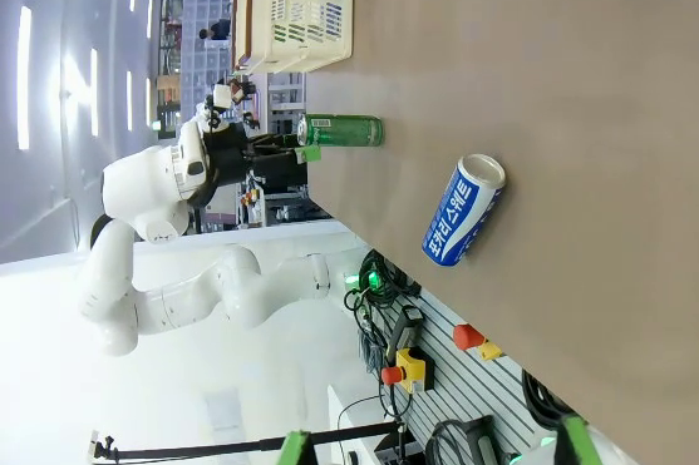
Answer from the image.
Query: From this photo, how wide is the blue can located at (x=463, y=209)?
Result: Around 0.052 metres across.
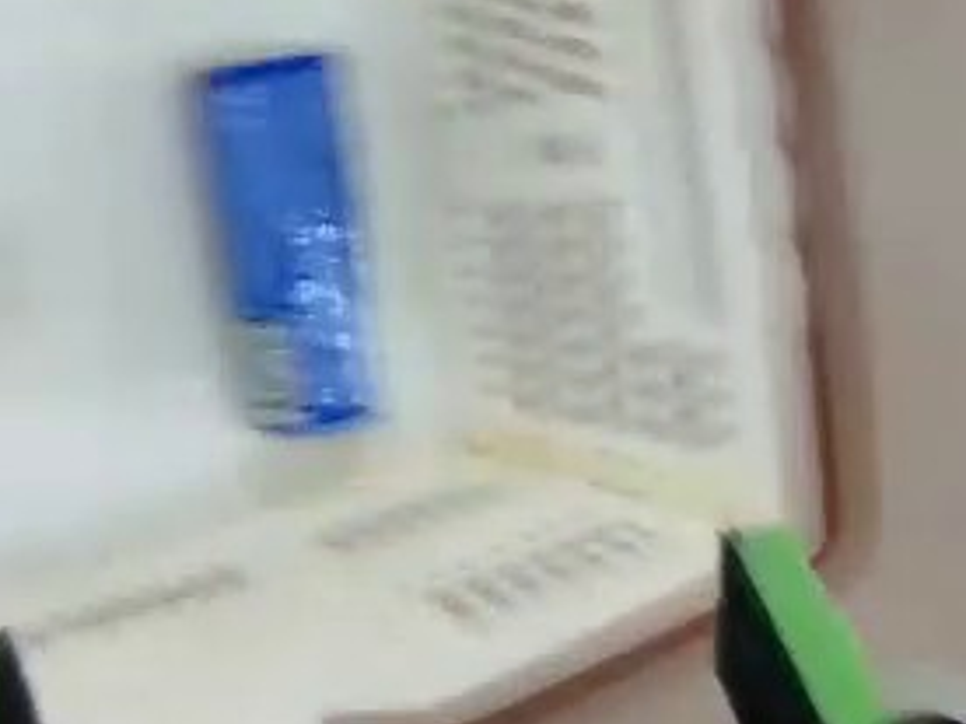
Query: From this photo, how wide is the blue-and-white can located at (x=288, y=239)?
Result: Around 0.057 metres across.
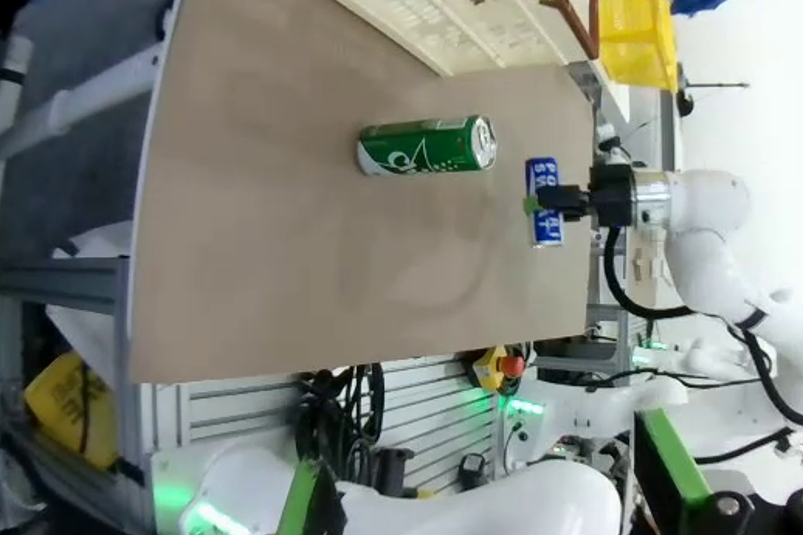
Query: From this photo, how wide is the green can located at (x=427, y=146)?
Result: Around 0.050 metres across.
